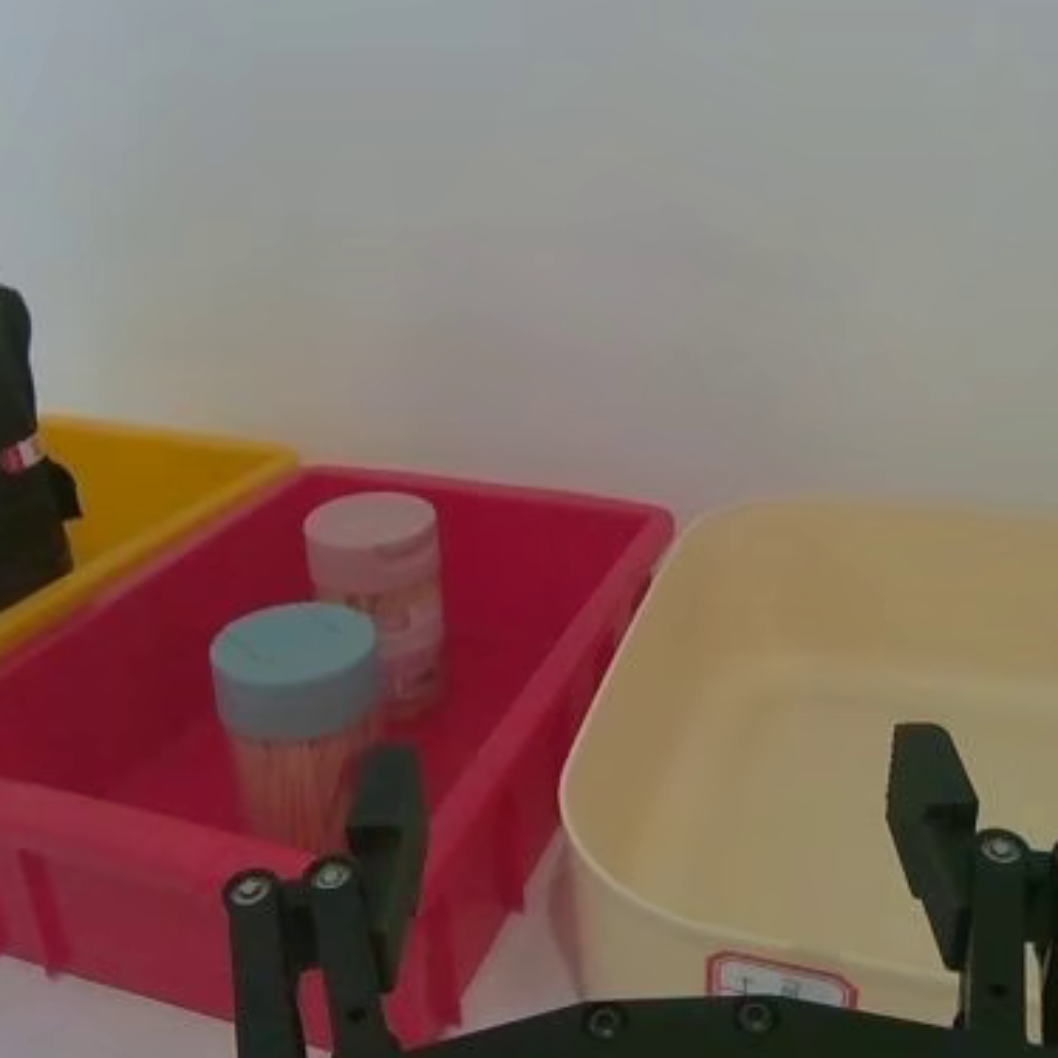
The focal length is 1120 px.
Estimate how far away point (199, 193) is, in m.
0.545
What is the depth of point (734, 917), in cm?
35.6
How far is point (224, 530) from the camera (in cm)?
44.8
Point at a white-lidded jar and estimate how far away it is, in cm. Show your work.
Pixel: (371, 544)
Edges: (366, 492), (393, 711)
Apparent size = sqrt((393 - 366)^2 + (711 - 492)^2) = 221 px
Actual size: about 8.5 cm
Depth = focal length * actual size / apparent size = 1120 * 8.5 / 221 = 43.1 cm
